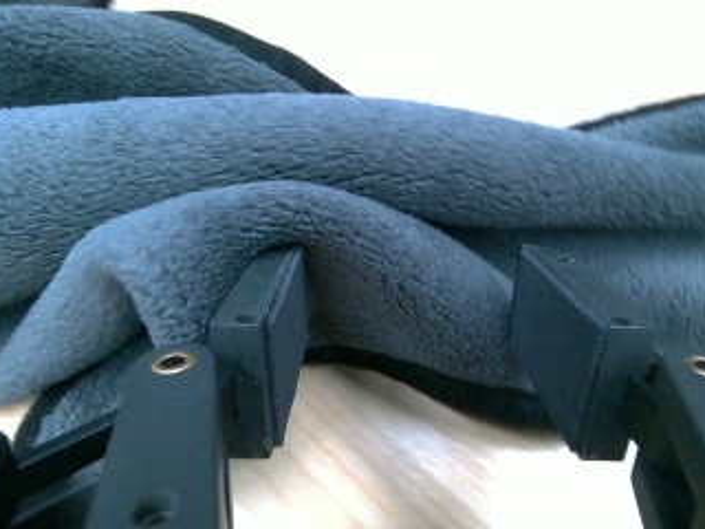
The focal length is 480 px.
In the depth comparison of the point at (212, 175) and the point at (194, 360), the closer one is the point at (194, 360).
Seen from the camera, the point at (366, 208) lies at a depth of 9.9 cm.
The point at (261, 139) lies at roughly 10.2 cm from the camera.
Between the point at (335, 441) and the point at (452, 276), the one closer to the camera is the point at (452, 276).
Measured from the camera, the point at (439, 391) is 11.7 cm away.
Between the point at (261, 139) and the point at (194, 360), the distance is 5.2 cm.
